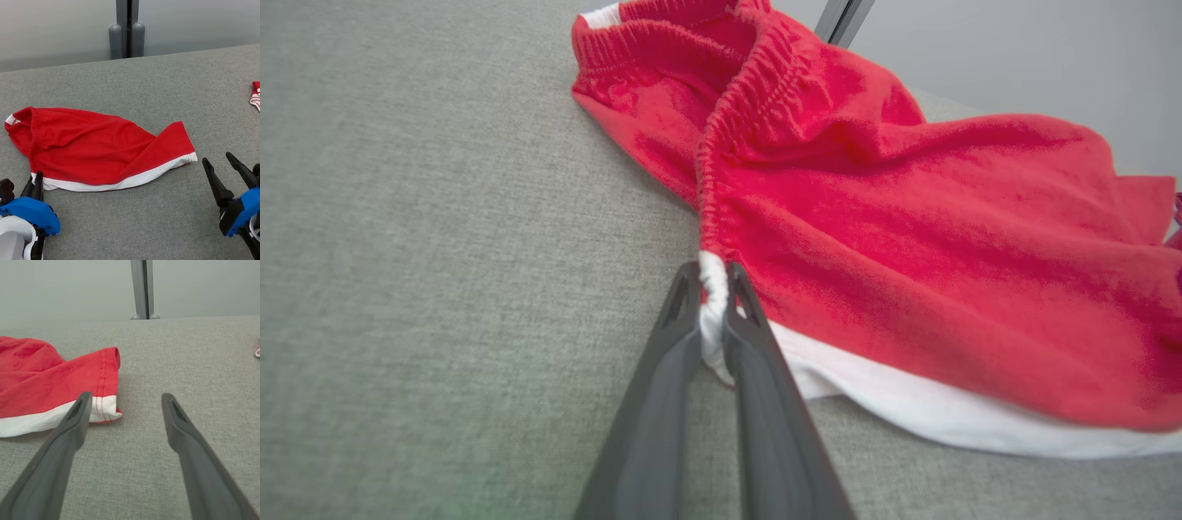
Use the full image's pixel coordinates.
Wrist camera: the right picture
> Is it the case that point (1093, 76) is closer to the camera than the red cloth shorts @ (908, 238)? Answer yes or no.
No.
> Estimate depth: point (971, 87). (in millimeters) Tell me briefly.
Measured from the camera, point (971, 87) is 601 millimeters away.
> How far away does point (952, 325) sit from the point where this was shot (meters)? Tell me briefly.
The distance from the camera to point (952, 325) is 0.103 meters.
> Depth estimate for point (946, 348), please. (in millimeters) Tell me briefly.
The estimated depth of point (946, 348) from the camera is 104 millimeters.
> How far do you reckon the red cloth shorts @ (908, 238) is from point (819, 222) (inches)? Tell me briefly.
Straight-line distance, the red cloth shorts @ (908, 238) to point (819, 222): 1.2 inches.
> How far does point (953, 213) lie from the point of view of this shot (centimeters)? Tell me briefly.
Point (953, 213) lies at roughly 11.9 centimeters from the camera.
